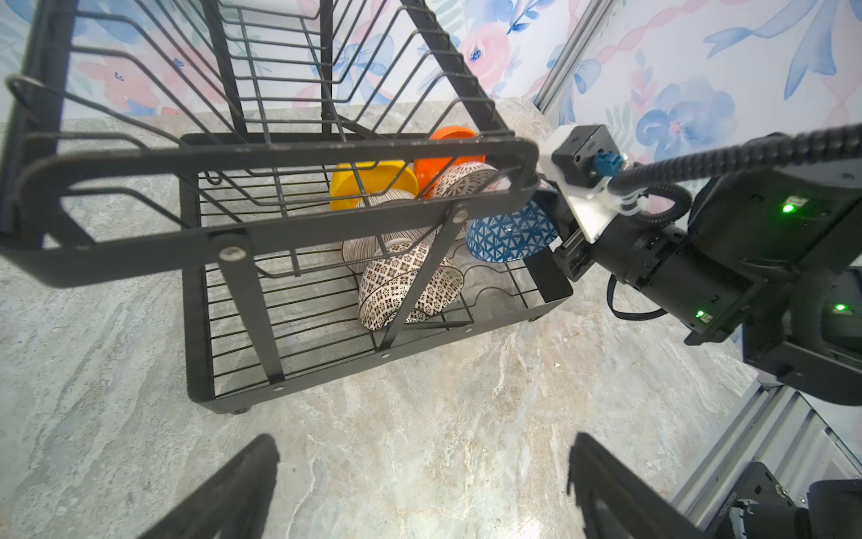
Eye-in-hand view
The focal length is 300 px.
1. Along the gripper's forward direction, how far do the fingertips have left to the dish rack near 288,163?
37 millimeters
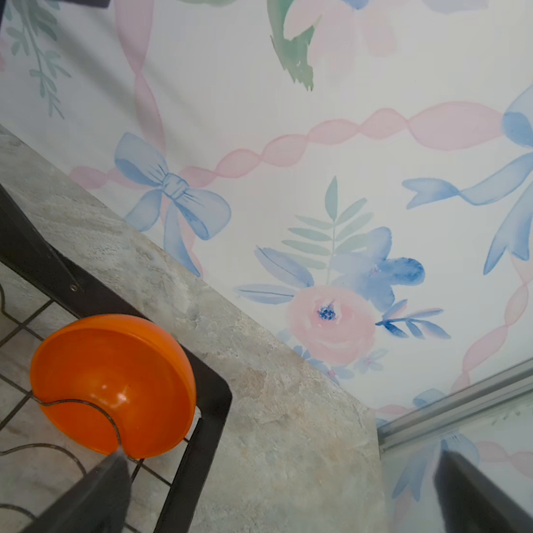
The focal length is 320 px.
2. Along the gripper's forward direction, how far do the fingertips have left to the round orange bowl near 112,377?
125 millimeters
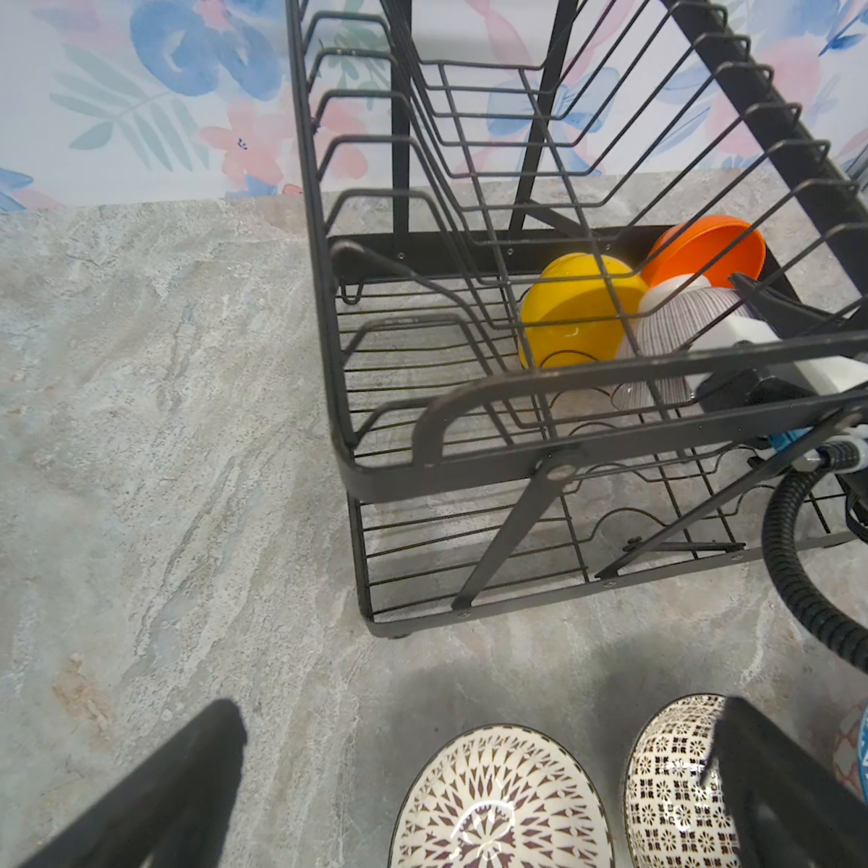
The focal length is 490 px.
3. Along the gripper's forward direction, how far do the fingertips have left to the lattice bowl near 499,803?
108 millimeters
